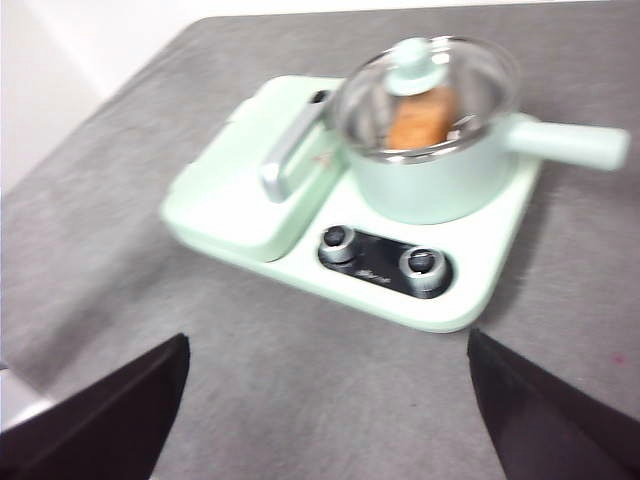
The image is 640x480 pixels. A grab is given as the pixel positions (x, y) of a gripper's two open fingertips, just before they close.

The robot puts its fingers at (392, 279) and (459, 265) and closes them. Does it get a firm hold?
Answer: Yes

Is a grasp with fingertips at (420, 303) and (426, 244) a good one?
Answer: Yes

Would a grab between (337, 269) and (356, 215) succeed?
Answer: No

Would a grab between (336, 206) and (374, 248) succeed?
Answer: No

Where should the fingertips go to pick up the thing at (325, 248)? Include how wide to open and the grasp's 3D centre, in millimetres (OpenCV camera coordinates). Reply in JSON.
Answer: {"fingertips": [[326, 222], [358, 271]], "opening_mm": 72, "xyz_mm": [13, 7, 425]}

